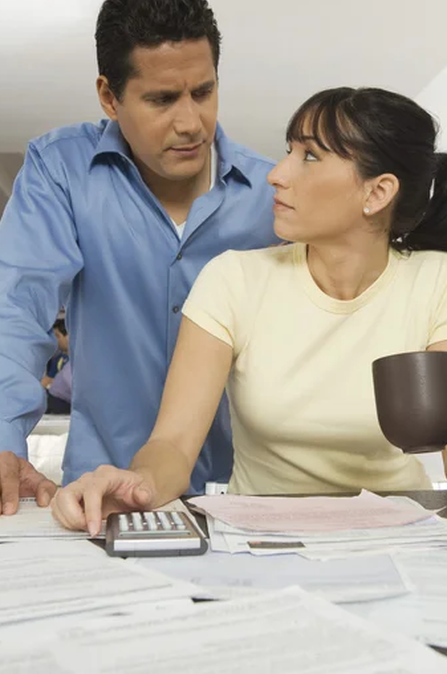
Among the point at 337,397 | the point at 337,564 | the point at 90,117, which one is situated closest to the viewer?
the point at 337,564

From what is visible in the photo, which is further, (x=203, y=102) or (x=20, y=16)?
(x=20, y=16)

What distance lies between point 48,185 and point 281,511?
952mm

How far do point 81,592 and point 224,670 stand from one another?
8.2 inches

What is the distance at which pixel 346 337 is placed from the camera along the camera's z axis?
145cm

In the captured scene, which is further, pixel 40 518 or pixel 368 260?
pixel 368 260

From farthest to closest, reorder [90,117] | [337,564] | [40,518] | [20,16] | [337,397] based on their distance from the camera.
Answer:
[90,117], [20,16], [337,397], [40,518], [337,564]

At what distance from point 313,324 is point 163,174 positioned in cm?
47

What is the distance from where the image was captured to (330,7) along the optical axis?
4.65 metres

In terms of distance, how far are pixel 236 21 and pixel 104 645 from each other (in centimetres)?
472

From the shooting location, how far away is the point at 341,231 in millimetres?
1493

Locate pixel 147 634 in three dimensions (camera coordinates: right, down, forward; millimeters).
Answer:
(-48, 191, 567)

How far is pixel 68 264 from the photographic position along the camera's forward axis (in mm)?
1706

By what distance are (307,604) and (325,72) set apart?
5362 millimetres

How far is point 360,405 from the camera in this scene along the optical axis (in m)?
1.39

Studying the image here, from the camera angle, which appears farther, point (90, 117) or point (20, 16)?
point (90, 117)

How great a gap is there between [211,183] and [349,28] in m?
3.41

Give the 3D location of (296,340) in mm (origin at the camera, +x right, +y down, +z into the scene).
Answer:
(119, 5, 1446)

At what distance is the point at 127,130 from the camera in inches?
67.7

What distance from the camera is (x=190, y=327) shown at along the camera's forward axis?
1433 millimetres

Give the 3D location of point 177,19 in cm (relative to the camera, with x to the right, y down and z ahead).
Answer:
(-9, -59, 164)

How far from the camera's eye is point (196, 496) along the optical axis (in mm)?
1192

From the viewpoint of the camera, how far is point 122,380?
6.01ft
